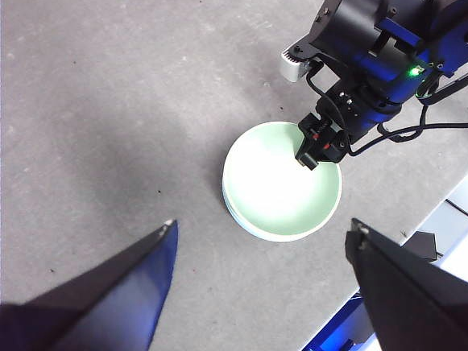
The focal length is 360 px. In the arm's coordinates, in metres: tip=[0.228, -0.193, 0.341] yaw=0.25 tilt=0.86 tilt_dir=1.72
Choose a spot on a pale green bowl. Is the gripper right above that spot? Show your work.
Pale green bowl: at (282, 201)
Where the gripper would land: (232, 316)
Error right in the picture ≈ 0.058 m
Error up in the picture ≈ 0.135 m
Picture right, in the arm's axes = (cos(yaw), sin(yaw)) = (cos(0.25), sin(0.25)) = (0.969, 0.247)
Picture up, in the arm's axes = (-sin(yaw), cos(yaw)) = (-0.247, 0.969)
Move = error right × picture right + error up × picture up = 0.058 × (0.969, 0.247) + 0.135 × (-0.247, 0.969) = (0.023, 0.145) m
New position = tip + move = (0.228, -0.193) + (0.023, 0.145) = (0.251, -0.048) m
Length of the move = √(0.023² + 0.145²) = 0.147 m
Lined up (within 0.02 m)? 0.147 ≥ 0.02, so no
